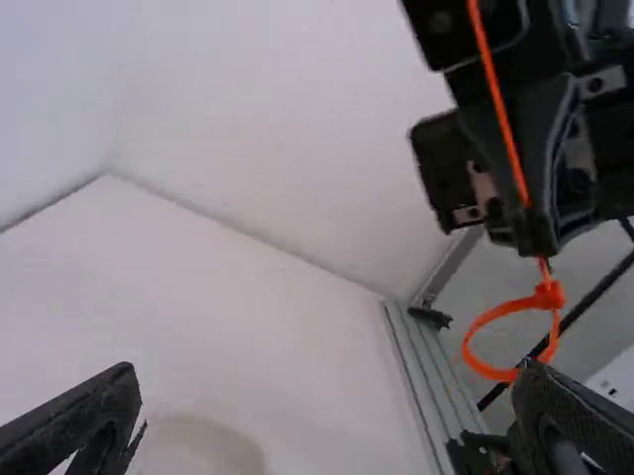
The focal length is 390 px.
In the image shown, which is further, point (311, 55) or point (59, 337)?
point (311, 55)

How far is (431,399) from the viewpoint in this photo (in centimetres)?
64.3

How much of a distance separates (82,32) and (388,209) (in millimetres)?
642

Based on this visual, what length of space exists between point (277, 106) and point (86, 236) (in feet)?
1.41

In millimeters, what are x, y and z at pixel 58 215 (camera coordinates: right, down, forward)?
(-434, -42, 623)

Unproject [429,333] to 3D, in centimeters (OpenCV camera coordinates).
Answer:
(22.4, 20.1, 83.4)

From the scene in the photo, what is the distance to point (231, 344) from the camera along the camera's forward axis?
0.56m

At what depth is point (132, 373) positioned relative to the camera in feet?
0.30

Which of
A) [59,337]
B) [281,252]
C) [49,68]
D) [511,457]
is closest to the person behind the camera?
[59,337]

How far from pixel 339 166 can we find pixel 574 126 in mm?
704

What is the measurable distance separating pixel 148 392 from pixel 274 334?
0.771ft

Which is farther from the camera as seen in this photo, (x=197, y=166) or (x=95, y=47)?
(x=197, y=166)

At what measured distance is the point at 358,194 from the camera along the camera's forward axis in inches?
34.45

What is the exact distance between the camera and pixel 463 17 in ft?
0.52

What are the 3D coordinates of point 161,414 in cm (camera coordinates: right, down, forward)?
(-16.0, 16.9, 37.5)

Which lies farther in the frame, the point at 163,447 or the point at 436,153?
the point at 163,447

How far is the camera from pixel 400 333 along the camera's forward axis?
0.80 metres

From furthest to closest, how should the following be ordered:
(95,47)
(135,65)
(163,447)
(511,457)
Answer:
(135,65)
(95,47)
(511,457)
(163,447)

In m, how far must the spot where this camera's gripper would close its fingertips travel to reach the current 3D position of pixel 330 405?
0.51

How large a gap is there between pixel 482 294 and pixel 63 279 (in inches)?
35.28

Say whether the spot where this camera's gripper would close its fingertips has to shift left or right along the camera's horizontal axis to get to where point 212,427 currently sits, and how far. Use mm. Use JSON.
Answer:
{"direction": "left", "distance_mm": 118}

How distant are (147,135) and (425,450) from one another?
0.78 m

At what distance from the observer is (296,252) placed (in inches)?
36.57

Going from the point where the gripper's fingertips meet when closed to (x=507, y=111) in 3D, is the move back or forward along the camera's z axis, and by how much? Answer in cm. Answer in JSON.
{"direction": "forward", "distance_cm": 5.8}

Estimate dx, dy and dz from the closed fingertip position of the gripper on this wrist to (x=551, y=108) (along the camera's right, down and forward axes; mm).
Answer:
(82, -83, 46)

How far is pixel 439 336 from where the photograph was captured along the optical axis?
84.6cm

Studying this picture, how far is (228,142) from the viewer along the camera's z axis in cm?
81.6
